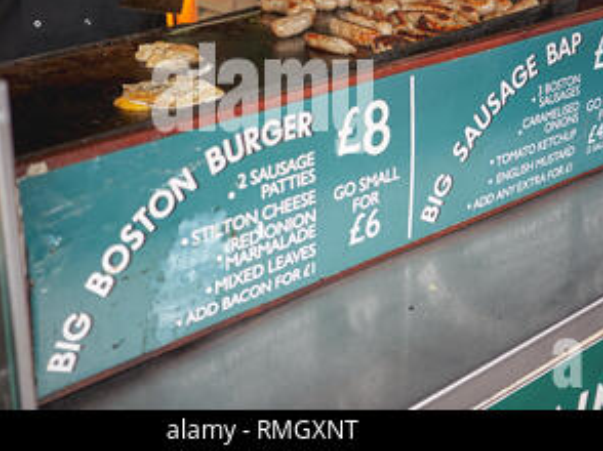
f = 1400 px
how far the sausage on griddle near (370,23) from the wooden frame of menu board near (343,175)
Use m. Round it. about 0.4 m
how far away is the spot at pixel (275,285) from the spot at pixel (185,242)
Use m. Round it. about 0.2 m
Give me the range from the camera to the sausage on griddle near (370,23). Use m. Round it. about 2.5 m
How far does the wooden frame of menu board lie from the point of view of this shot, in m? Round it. about 2.3 m
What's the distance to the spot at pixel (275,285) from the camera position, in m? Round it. about 2.3 m
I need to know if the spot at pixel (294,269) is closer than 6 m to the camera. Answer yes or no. yes
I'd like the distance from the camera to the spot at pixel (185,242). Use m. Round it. about 2.1 m
